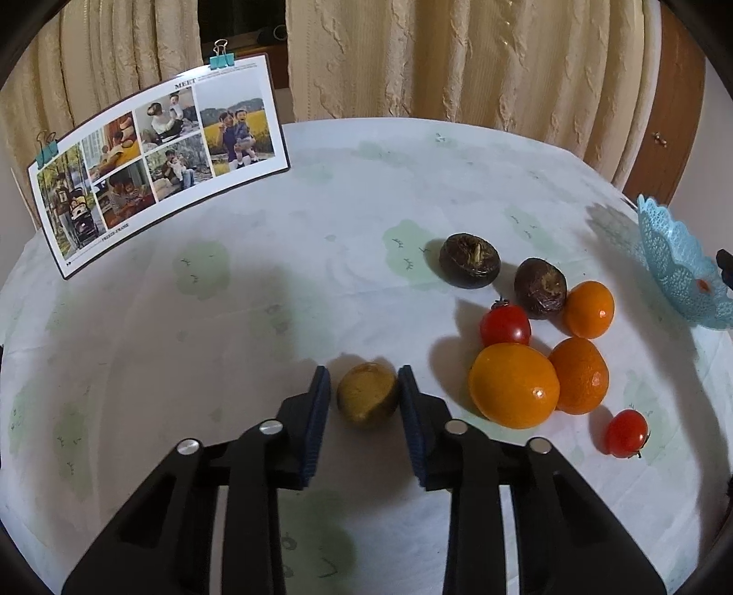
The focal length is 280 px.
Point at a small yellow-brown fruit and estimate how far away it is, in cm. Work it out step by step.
Pixel: (366, 400)
Endpoints: (336, 395), (396, 393)
Size in pixels = √((396 - 336)² + (395 - 393)²) = 60 px
Physical size ≈ 2.5 cm
Depth = focal length · physical size / size in pixels = 280 · 2.5 / 60 = 11.7 cm
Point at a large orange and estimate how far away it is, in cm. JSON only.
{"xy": [514, 385], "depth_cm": 9.8}
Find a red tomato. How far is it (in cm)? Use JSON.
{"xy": [505, 325], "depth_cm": 12.7}
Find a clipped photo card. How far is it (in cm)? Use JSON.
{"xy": [156, 160], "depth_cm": 19.5}
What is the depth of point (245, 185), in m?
0.259
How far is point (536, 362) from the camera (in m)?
0.101
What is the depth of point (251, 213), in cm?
22.3
